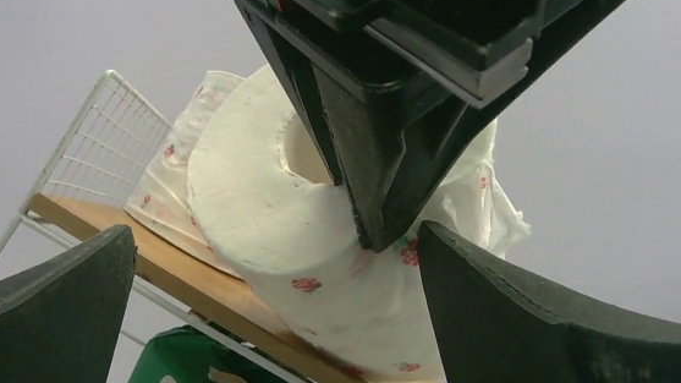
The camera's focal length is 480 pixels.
Work out how far the gripper fingertips are from the dotted paper towel roll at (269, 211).
I estimate 12 mm.

